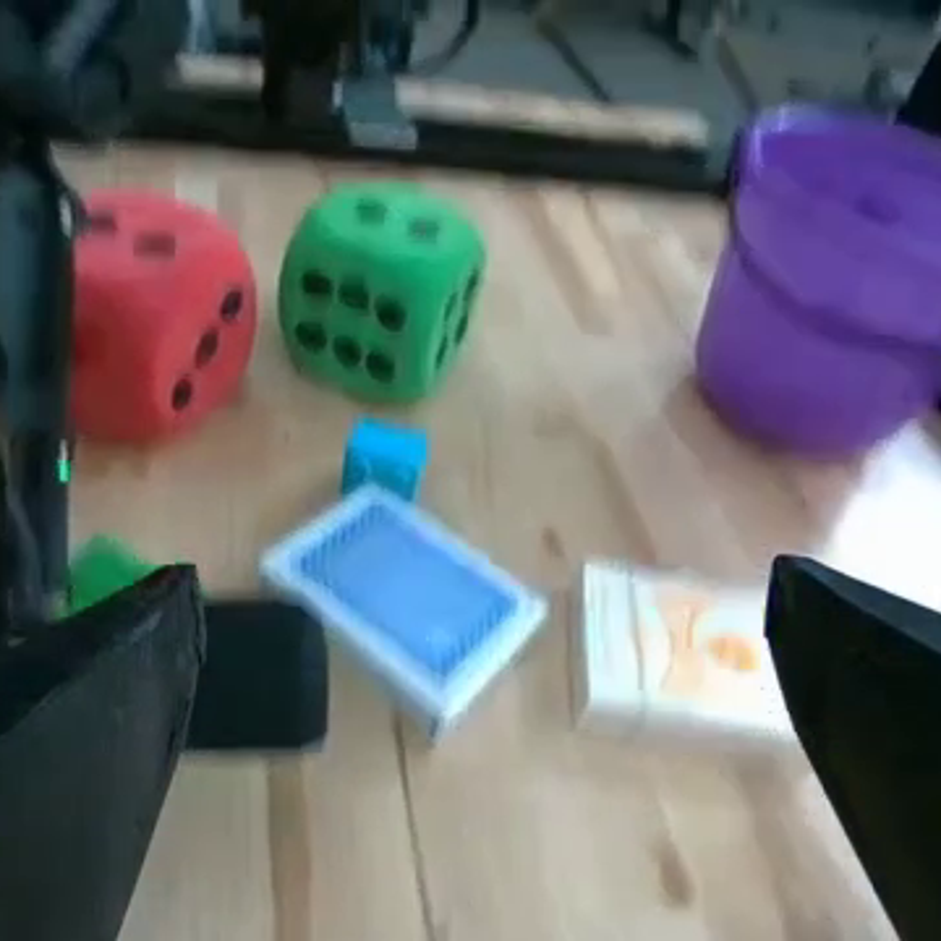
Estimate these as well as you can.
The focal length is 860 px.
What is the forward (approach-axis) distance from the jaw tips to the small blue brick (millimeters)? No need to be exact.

Approx. 229 mm.

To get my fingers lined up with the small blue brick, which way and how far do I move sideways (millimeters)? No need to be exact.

Maybe 25 mm left.

